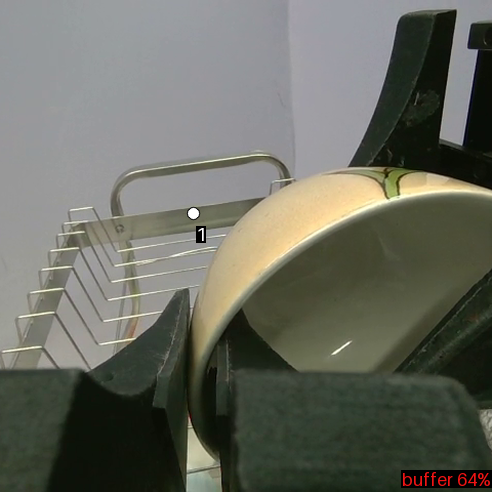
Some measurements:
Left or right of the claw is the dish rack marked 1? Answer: left
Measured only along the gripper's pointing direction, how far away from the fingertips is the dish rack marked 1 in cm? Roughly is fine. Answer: 24
